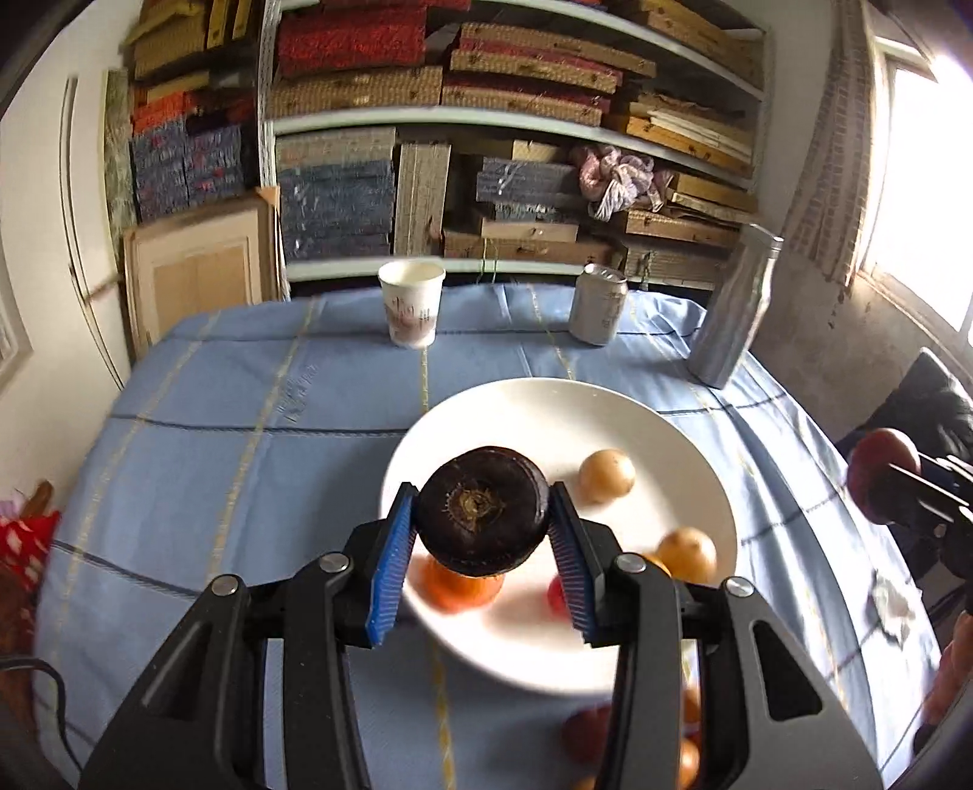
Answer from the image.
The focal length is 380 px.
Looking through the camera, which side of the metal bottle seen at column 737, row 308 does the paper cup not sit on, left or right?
right
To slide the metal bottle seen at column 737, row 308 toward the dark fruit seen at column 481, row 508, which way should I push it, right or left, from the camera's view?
left
